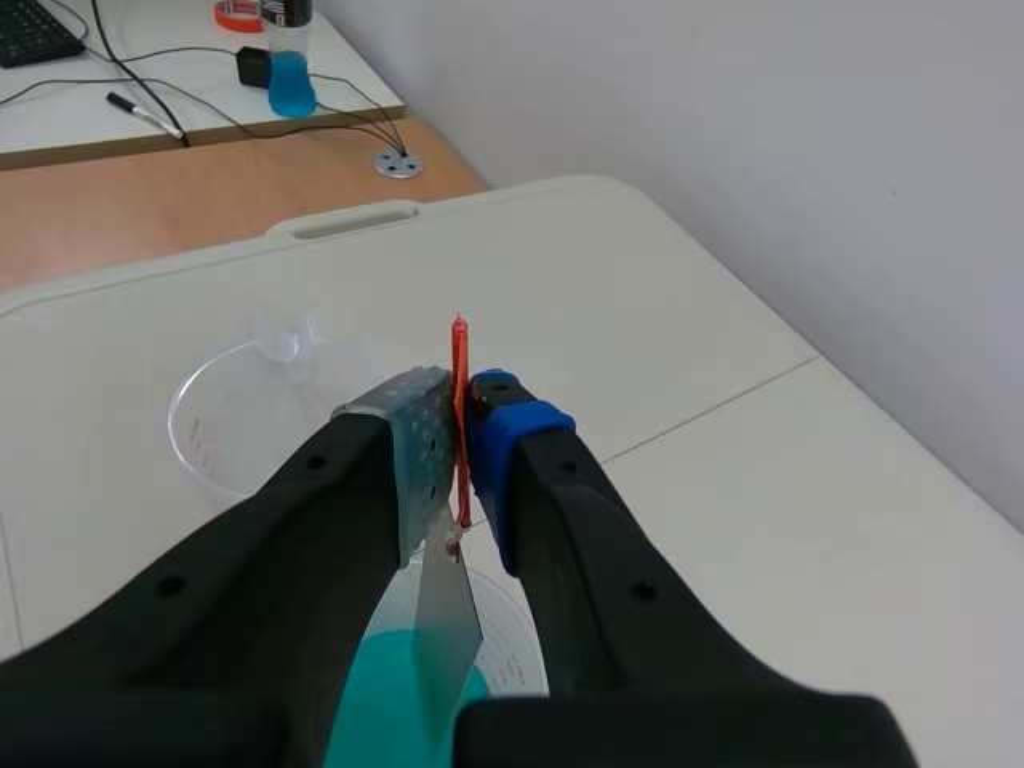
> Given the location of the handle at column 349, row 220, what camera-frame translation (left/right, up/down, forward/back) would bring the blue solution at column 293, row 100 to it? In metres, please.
0.20 meters right / 0.29 meters down / 0.43 meters back
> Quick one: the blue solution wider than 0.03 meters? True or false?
True
